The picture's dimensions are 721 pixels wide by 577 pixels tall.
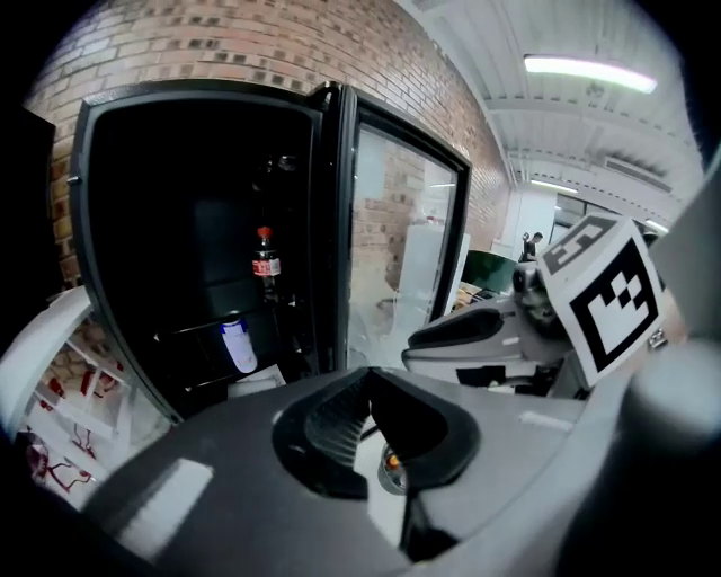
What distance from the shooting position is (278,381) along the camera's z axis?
583 mm

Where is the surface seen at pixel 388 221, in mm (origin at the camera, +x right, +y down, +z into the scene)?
(45, -124, 306)

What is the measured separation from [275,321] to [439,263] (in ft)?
1.94

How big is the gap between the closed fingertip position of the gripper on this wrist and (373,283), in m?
0.24

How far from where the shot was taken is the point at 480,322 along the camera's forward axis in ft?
0.49

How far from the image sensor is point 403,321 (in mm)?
472

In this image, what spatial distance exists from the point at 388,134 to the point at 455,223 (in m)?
0.29

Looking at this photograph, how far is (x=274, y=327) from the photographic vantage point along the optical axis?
586 mm

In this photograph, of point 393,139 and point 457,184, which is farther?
point 457,184

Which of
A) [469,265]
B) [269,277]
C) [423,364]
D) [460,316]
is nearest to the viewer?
[423,364]

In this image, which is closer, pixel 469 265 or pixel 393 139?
pixel 393 139

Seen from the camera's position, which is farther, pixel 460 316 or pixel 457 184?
pixel 457 184

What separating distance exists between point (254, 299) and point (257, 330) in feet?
0.41

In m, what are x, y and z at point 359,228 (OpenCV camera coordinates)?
(-0.007, -0.101, 0.280)

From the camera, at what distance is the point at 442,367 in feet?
0.36

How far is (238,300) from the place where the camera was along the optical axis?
0.47 m

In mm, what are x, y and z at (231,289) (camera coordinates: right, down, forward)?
(-409, 5, 448)

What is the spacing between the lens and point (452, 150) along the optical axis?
285 millimetres

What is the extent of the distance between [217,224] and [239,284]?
0.620 feet

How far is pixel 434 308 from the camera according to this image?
50.6cm

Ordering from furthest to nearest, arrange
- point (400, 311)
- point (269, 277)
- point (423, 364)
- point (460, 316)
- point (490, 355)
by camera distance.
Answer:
point (400, 311) → point (269, 277) → point (460, 316) → point (423, 364) → point (490, 355)

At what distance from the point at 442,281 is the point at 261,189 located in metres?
0.53

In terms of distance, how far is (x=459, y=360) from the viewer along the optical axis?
10.4cm

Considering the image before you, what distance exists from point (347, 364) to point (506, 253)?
14.210ft

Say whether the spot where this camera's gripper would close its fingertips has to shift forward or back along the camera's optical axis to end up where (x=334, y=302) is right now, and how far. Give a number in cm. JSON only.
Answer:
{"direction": "forward", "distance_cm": 15.0}

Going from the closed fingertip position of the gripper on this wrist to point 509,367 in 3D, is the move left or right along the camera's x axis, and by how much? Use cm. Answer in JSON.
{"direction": "right", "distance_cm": 8.4}

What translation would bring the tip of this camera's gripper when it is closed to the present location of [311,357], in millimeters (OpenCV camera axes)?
(-135, 117, 273)
